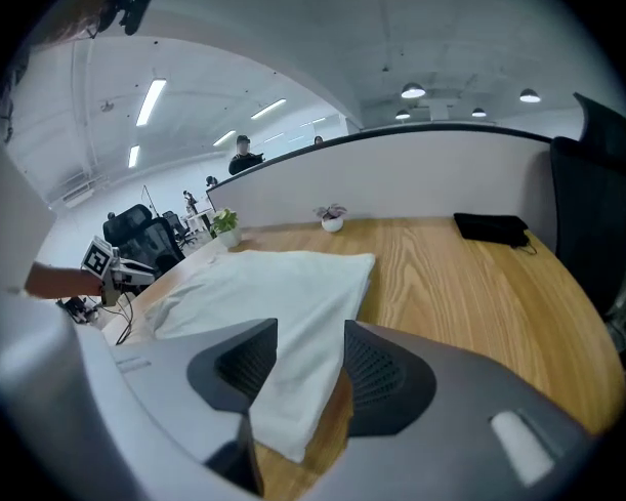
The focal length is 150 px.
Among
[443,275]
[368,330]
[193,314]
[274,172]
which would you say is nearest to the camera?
[368,330]

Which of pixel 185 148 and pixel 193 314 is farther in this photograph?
pixel 185 148

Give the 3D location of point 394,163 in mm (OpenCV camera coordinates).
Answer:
(217, -229, 348)

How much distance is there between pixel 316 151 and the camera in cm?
41.0

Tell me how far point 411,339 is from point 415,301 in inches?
6.43

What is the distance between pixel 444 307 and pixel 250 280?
1.154ft

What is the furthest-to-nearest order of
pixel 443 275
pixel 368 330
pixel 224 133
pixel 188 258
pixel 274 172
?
pixel 224 133
pixel 188 258
pixel 274 172
pixel 443 275
pixel 368 330

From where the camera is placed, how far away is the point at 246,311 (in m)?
0.247

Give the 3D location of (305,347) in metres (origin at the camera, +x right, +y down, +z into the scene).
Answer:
(-0.008, 0.116, 0.167)

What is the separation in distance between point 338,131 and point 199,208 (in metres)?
4.441

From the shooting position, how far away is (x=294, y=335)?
0.614 feet

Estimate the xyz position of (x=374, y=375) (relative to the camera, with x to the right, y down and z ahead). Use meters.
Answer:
(0.031, 0.064, 0.064)

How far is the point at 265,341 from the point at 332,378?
106mm

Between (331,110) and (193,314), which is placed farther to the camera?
(331,110)

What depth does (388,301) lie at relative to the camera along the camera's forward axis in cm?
20.5

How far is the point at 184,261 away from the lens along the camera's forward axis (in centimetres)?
56.0

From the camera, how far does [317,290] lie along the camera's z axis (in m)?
0.253

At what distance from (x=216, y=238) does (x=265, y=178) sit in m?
0.435

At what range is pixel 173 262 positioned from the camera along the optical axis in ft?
2.811

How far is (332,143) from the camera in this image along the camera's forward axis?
38.4 cm

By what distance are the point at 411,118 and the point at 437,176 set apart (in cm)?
645.7

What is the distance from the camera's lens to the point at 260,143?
4.899 m

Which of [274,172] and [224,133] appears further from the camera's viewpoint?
[224,133]
